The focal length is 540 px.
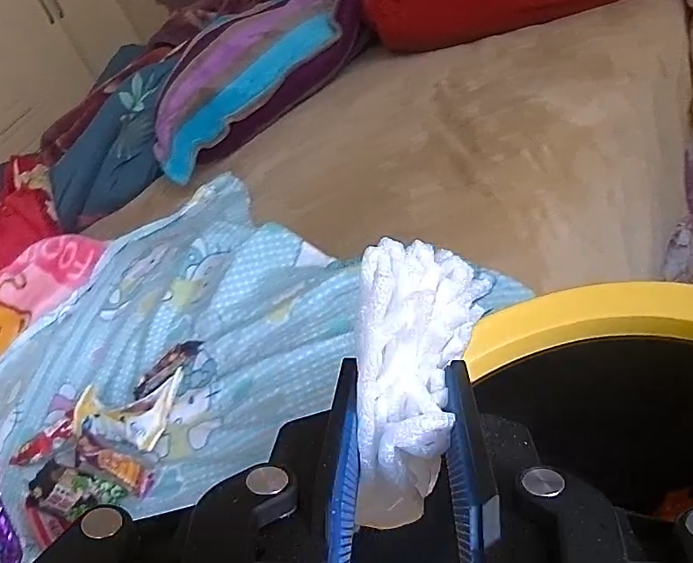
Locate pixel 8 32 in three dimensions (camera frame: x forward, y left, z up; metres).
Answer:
(2.235, 1.849, 1.261)

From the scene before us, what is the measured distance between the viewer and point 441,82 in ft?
2.114

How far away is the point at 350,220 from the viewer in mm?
482

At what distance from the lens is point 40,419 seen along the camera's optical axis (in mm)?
477

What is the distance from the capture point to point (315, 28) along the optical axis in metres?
0.817

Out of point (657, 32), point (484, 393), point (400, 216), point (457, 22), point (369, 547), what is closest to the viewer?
point (369, 547)

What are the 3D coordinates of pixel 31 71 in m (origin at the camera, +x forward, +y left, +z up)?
(2.380, 1.729, 1.075)

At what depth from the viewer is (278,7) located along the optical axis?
871mm

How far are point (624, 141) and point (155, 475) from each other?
511 millimetres

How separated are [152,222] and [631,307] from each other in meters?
0.703

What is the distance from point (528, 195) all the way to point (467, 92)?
8.81 inches

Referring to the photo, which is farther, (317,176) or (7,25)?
(7,25)

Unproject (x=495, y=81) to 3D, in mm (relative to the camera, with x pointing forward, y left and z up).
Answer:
(570, -168, 229)

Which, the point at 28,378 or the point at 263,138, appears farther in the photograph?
the point at 263,138

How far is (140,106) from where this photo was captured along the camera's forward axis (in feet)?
3.177

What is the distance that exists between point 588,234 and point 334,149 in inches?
12.76

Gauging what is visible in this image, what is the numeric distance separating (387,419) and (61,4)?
10.532ft

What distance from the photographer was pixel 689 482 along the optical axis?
0.256 m

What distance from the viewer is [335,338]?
350 mm

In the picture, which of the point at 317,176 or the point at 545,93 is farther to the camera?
the point at 317,176

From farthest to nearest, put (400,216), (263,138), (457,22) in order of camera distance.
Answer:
1. (263,138)
2. (457,22)
3. (400,216)

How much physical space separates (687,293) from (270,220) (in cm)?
43.4

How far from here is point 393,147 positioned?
55.6 cm
